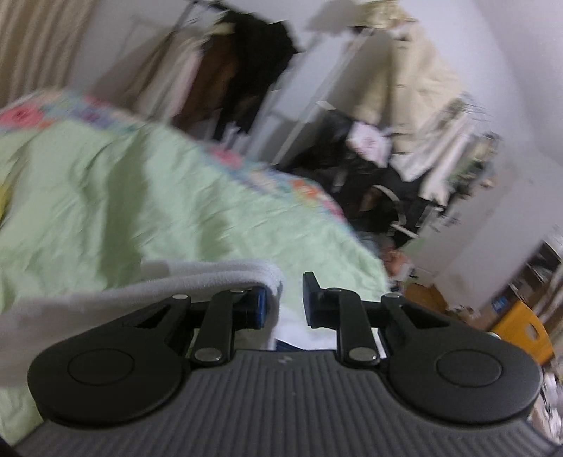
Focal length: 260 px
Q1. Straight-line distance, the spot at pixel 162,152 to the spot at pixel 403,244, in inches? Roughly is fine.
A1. 68in

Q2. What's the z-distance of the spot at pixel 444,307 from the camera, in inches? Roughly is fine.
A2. 113in

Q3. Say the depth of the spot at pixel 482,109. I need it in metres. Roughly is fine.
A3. 1.58m

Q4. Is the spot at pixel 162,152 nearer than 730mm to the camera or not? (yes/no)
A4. Yes

